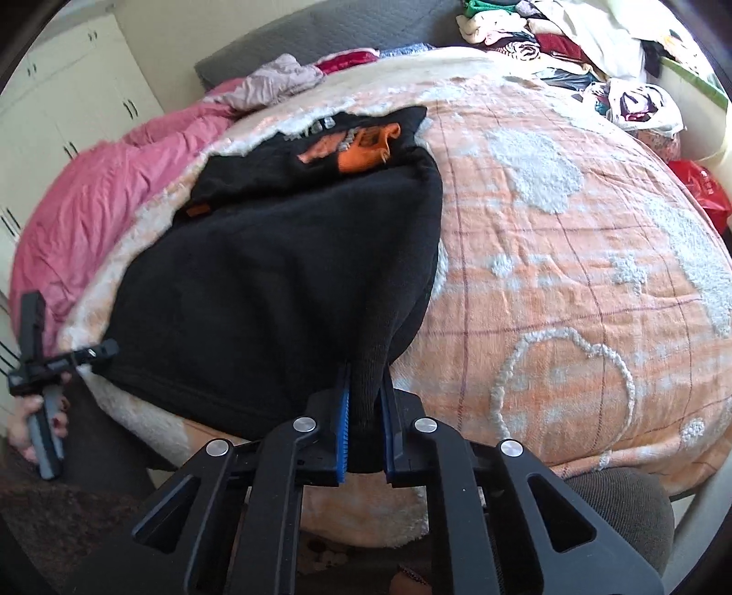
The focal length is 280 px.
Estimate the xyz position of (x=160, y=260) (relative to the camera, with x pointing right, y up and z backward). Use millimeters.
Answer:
(-246, 49, -275)

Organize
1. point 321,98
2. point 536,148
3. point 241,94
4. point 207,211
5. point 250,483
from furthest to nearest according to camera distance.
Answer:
point 241,94, point 321,98, point 207,211, point 536,148, point 250,483

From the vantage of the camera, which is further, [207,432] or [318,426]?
[207,432]

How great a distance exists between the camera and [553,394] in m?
0.10

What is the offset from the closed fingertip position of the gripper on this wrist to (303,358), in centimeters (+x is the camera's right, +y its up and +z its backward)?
(-3.6, 0.3, -2.8)

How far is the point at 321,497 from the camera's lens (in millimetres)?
134

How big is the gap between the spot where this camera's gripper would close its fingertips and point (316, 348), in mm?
40

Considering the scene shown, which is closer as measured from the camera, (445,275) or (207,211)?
(445,275)

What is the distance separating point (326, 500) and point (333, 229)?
18.3 centimetres

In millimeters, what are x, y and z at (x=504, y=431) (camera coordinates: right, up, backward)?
(64, -60, -107)

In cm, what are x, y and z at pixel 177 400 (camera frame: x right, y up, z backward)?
(-14.7, -7.9, -17.6)

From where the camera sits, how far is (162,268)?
0.26 m

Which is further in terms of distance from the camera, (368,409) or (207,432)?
(207,432)

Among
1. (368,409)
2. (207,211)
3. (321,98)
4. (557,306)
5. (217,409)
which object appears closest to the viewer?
(368,409)

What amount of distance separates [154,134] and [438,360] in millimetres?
1363

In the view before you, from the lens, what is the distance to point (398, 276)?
141mm

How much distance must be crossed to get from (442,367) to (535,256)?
93 mm

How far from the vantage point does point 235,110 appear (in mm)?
981

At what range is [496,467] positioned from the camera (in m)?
0.06

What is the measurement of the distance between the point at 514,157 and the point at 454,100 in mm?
255

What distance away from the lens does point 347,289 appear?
0.17m

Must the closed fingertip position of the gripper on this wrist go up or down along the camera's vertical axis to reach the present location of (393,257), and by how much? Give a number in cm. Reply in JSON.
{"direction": "up", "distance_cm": 6.1}

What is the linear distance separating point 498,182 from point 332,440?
0.22 m

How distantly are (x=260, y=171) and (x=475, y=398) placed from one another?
34.6cm

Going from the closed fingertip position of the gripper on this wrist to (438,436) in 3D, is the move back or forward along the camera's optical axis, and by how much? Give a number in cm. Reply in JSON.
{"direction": "back", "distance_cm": 5.9}

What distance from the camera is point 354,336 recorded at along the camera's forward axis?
15.0 centimetres

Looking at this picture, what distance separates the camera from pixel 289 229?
0.22 metres
